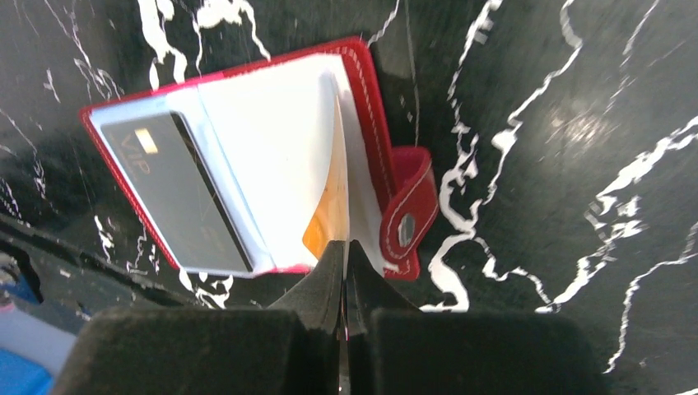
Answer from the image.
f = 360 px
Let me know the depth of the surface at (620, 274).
13.3 centimetres.

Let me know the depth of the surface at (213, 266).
19.2 centimetres.

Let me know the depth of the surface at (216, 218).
16.9 centimetres.

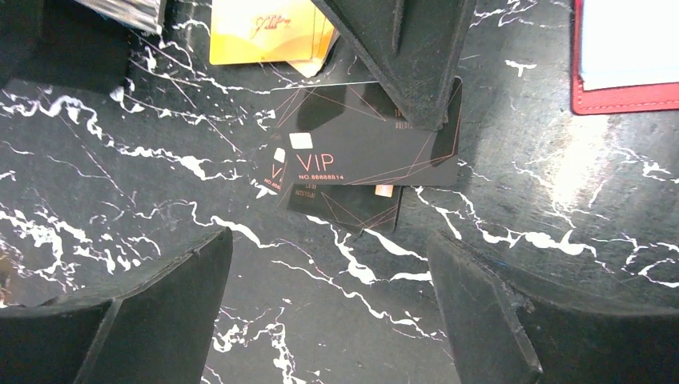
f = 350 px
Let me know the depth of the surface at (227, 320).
28.1 centimetres.

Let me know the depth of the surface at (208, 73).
27.6 centimetres.

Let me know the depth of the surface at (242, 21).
25.1 centimetres.

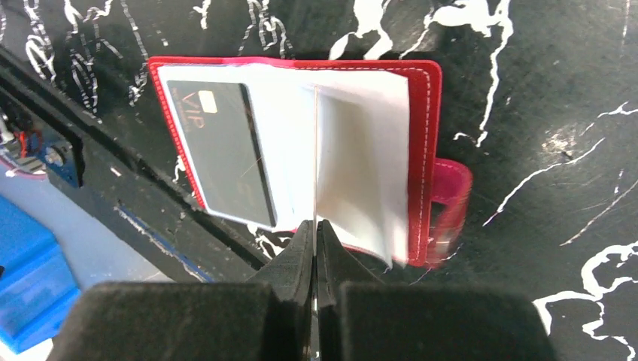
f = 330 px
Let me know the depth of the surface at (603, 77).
9.9 centimetres.

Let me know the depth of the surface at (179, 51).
17.1 centimetres.

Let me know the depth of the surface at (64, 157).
29.6 centimetres.

